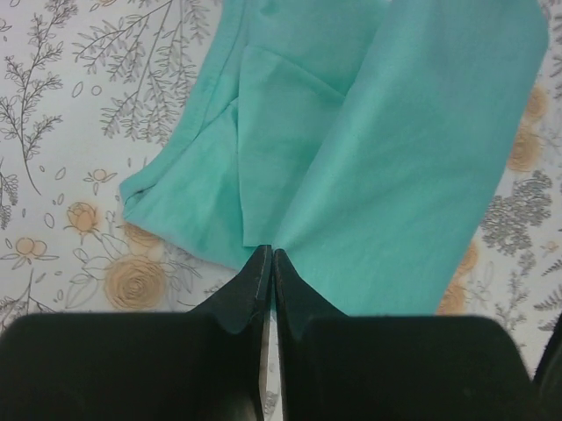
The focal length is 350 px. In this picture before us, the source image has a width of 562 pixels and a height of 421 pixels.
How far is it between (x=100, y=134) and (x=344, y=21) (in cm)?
18.7

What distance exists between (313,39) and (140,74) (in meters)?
0.123

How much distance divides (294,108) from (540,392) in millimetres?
325

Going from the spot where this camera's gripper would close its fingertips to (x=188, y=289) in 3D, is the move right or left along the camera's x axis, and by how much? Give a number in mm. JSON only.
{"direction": "left", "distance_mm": 58}

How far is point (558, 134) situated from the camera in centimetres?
30.1

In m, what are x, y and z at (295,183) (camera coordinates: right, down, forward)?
(0.015, -0.021, 0.238)

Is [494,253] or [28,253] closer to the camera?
[28,253]

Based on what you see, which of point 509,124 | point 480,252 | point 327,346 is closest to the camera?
point 327,346

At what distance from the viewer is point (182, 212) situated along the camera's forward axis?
224 mm

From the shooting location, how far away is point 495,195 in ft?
0.944

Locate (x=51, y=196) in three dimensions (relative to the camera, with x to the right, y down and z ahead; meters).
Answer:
(-0.143, -0.011, 0.219)

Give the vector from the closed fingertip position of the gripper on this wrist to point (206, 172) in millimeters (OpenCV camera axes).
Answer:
(-43, -45, 78)

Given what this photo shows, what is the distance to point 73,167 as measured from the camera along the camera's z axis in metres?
0.221

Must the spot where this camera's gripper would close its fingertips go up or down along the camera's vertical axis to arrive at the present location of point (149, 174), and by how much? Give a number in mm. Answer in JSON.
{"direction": "up", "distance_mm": 44}

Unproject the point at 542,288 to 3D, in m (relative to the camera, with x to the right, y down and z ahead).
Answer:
(0.236, 0.066, 0.299)

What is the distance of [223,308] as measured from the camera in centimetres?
8.2

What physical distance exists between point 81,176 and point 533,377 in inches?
15.69

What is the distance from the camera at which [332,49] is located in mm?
245

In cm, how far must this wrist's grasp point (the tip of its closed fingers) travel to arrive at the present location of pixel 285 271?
3.8

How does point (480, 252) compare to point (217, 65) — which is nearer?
point (217, 65)

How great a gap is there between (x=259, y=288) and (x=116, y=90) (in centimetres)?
19.2

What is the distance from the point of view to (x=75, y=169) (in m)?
0.221

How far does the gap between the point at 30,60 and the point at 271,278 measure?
8.61 inches

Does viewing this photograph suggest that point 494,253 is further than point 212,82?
Yes

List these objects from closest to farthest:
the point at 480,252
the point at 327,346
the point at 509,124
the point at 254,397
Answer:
the point at 327,346
the point at 254,397
the point at 509,124
the point at 480,252

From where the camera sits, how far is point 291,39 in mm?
238

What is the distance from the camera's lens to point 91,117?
22.3cm
